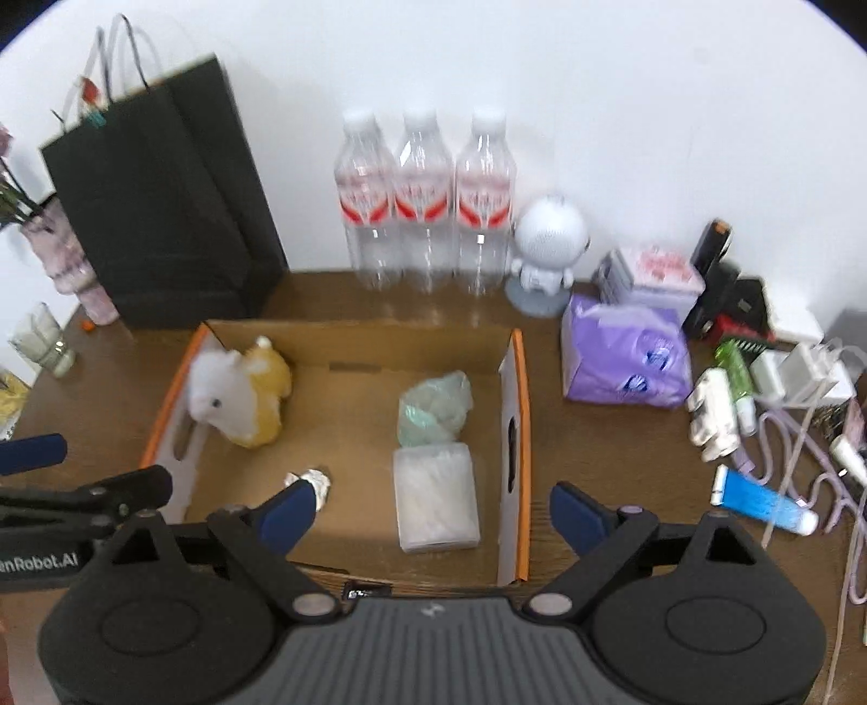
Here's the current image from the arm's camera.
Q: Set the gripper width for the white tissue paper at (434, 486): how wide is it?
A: roughly 6.3 centimeters
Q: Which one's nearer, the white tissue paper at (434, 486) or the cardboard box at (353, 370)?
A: The white tissue paper is the nearer one.
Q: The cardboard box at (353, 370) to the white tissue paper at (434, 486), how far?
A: Straight line: 16.7 centimeters.
